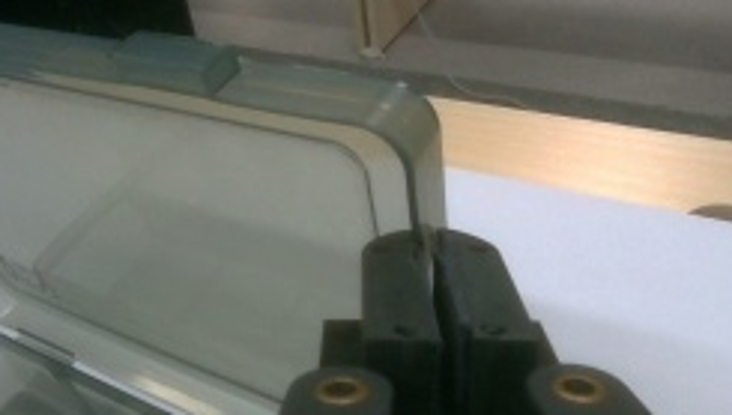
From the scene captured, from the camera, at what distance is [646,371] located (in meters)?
0.246

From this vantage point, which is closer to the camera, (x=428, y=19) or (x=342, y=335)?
(x=342, y=335)

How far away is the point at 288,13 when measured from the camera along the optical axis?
7.044ft

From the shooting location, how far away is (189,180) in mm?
159

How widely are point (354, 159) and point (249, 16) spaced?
2.178 meters

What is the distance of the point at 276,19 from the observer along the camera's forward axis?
211.9cm

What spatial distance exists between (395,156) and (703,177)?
0.310 metres

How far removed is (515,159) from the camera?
39.0 centimetres

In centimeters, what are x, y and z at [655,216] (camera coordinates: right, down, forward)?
(13.9, 0.5, 31.0)

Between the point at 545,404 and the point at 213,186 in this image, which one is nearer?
the point at 545,404

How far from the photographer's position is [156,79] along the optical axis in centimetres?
12.7

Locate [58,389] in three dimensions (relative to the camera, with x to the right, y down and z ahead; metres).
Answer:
(-0.125, 0.074, 0.259)

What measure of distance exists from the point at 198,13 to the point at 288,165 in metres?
2.269

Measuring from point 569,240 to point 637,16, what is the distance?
5.918 ft

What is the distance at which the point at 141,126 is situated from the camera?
0.487 feet

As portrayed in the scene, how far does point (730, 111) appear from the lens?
1490 millimetres

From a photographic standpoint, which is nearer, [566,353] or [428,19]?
[566,353]
